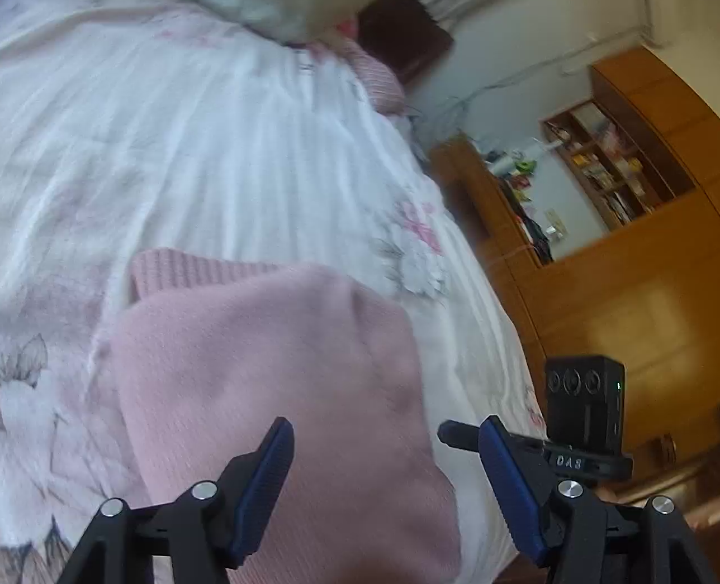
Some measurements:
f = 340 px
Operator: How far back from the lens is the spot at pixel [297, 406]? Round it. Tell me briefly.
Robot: From the lens, the spot at pixel [297, 406] is about 17 centimetres away.
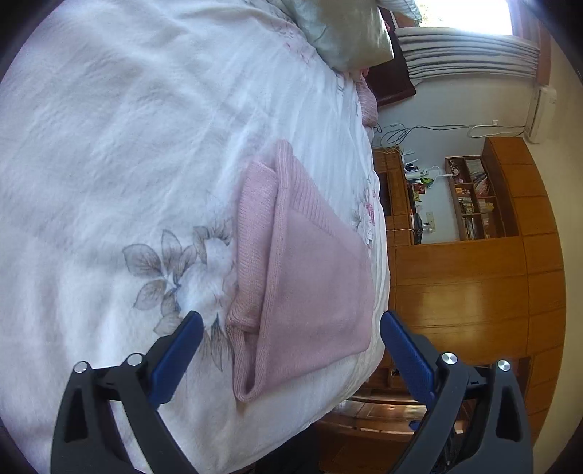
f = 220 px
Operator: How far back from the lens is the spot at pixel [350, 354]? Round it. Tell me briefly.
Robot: From the lens, the spot at pixel [350, 354] is about 45 centimetres away.
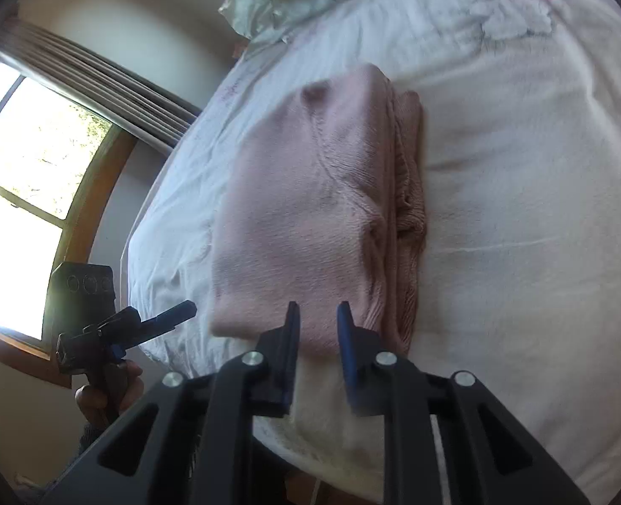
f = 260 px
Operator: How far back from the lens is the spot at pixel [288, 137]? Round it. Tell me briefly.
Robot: From the lens, the spot at pixel [288, 137] is about 25 centimetres away.
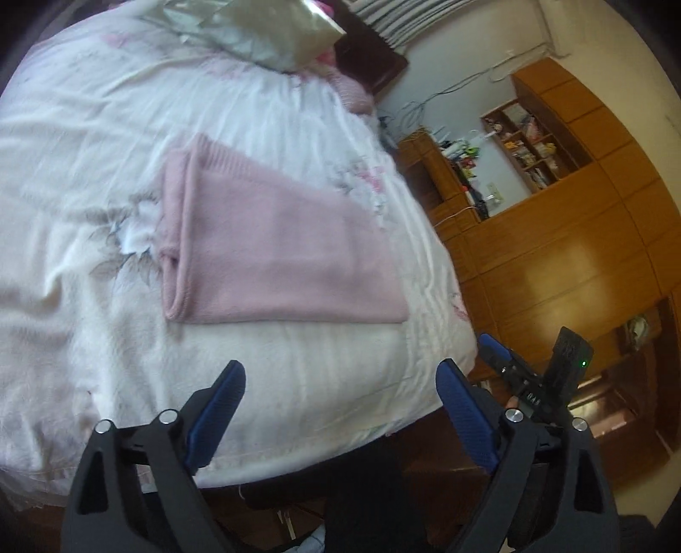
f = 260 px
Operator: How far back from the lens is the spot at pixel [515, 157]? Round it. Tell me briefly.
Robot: From the lens, the spot at pixel [515, 157] is about 190 centimetres away.
